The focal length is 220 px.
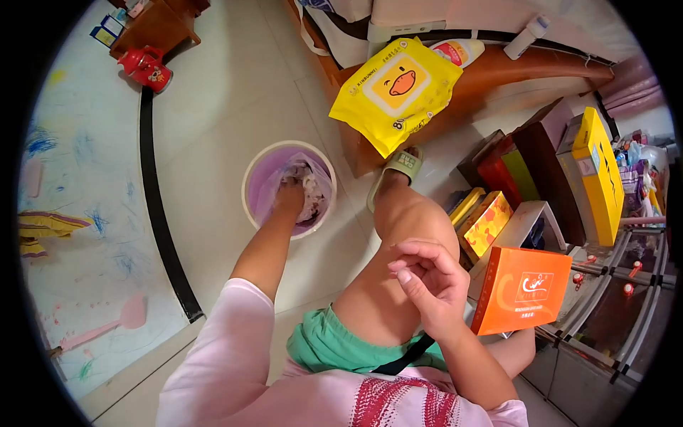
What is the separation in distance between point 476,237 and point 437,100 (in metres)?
0.312

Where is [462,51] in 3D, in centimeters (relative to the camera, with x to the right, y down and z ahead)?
(18.3, -26.9, 25.3)

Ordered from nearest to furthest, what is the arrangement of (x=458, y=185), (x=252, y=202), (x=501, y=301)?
(x=501, y=301) < (x=252, y=202) < (x=458, y=185)

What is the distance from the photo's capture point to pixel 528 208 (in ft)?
1.290

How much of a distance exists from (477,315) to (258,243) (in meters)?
0.406

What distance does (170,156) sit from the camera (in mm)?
704

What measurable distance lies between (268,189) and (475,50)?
1.709 feet

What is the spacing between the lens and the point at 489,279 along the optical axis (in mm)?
314

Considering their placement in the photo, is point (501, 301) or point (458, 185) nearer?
point (501, 301)

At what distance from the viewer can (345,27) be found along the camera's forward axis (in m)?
0.242

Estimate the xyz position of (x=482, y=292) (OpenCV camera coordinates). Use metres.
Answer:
(0.233, 0.140, 0.323)

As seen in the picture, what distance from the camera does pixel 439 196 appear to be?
2.290 feet

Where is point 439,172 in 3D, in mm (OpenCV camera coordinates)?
(449, -214, 1049)

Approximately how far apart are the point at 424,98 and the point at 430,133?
1.477 ft

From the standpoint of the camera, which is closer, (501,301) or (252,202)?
(501,301)

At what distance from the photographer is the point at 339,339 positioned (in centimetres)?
28.4

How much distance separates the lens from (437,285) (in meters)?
0.226

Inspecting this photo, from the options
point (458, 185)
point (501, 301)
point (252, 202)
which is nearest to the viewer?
point (501, 301)

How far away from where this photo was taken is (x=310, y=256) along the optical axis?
29.37 inches

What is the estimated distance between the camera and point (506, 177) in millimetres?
512

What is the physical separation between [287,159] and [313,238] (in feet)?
1.111

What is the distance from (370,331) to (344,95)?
0.309m
